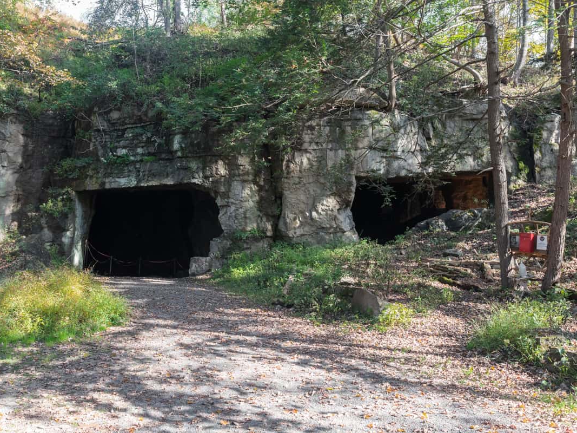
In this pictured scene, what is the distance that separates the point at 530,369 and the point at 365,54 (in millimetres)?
10312

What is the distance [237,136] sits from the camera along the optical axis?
13298 millimetres

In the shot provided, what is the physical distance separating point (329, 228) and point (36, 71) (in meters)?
11.2

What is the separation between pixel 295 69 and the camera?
12.3 m

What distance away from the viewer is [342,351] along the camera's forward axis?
23.2ft

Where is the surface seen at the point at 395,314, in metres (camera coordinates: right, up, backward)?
(1.89, -1.73, -8.24)

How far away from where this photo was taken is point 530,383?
18.6 ft

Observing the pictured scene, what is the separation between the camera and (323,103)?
1258cm

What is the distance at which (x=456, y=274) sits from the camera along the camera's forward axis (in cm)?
1088

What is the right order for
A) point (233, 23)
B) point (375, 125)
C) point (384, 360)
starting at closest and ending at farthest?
point (384, 360), point (375, 125), point (233, 23)

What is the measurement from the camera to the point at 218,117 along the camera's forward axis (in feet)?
50.3

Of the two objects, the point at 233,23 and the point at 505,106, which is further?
the point at 233,23

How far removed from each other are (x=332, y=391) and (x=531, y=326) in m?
3.28

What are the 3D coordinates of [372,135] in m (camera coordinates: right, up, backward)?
(2.86, 2.76, -15.80)

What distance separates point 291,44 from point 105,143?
725cm

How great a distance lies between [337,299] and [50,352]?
510 centimetres

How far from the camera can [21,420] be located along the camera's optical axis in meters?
4.60

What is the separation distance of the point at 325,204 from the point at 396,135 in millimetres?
3370

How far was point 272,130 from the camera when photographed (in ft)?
46.3

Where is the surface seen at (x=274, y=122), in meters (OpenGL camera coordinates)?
(-0.38, 2.65, -13.20)

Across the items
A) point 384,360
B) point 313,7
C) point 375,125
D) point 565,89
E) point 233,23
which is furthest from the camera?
point 233,23

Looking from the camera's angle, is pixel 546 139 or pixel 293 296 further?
pixel 546 139

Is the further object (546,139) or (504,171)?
(546,139)
